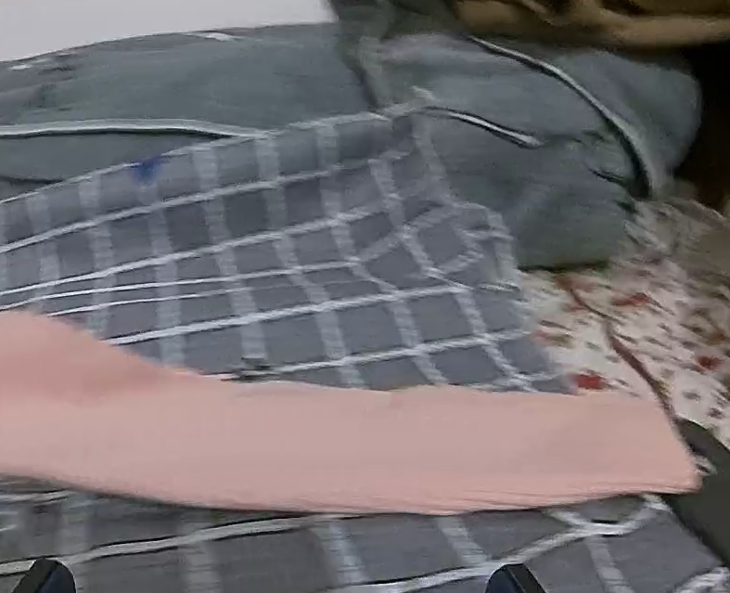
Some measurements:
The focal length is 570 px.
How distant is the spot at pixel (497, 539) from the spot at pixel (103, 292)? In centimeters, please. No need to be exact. 29 cm
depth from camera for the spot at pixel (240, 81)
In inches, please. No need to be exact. 18 in
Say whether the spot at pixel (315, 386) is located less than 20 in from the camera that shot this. Yes
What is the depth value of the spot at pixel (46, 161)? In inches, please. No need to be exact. 16 in
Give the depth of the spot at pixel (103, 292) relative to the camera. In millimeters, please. 345 mm
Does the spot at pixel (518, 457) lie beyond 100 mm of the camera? Yes
